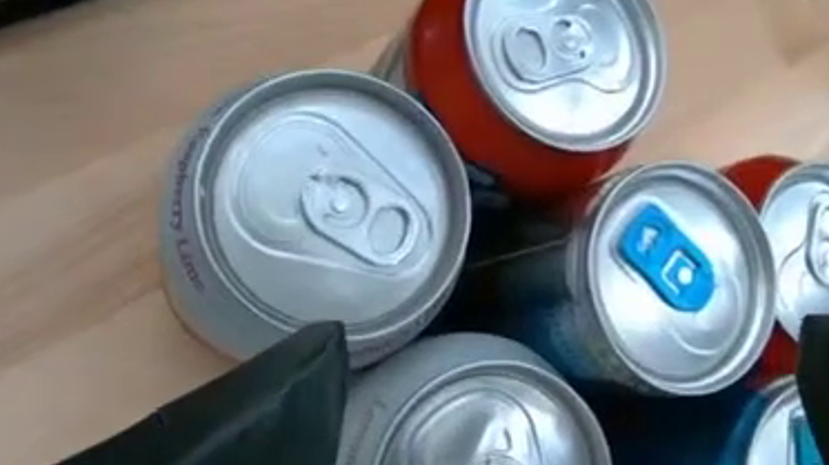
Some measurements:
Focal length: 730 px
<question>After a 180-degree roll of the camera about its lens axis, is the red-and-white can at x=527, y=54 pictured to the left or right of the cylindrical silver-topped can at x=314, y=219?</question>
<answer>left</answer>
<question>Which way do you tap the red-and-white can at x=527, y=54, right or left in this view, to close the gap between it and the cylindrical silver-topped can at x=314, y=219?</question>
<answer>left</answer>
